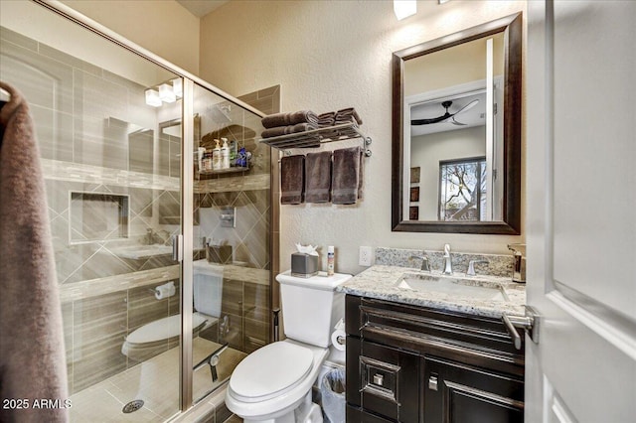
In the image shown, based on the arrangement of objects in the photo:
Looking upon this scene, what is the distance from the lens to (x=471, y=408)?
85cm

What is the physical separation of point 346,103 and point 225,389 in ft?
6.50

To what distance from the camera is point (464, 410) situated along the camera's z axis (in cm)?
86

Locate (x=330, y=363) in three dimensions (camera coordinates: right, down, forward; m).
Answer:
(0.07, 0.85, 1.41)

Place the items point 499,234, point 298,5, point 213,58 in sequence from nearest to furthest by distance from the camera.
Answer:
1. point 499,234
2. point 298,5
3. point 213,58

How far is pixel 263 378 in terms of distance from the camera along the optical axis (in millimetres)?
1130

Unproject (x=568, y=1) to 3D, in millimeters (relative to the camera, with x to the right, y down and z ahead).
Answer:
(434, -364, 438)

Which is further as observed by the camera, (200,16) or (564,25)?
(200,16)

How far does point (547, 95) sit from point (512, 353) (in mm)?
772

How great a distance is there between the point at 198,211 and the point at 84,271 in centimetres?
67

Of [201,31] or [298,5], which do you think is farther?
[201,31]

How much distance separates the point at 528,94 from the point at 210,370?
80.2 inches

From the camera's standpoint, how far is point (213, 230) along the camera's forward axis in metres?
1.75

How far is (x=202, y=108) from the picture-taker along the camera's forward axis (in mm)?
1608

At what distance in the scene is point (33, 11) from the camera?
1.07 m

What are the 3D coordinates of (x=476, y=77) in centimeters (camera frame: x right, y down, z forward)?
(82, -69, 131)

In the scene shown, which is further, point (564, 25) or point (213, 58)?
point (213, 58)

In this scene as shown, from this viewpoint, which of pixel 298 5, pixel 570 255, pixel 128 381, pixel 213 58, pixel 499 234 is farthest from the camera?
pixel 213 58

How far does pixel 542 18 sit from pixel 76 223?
2027mm

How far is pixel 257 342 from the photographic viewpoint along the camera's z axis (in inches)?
75.2

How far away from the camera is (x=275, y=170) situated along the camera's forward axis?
6.32 ft

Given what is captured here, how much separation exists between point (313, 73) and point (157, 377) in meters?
2.16

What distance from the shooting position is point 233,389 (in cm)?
108
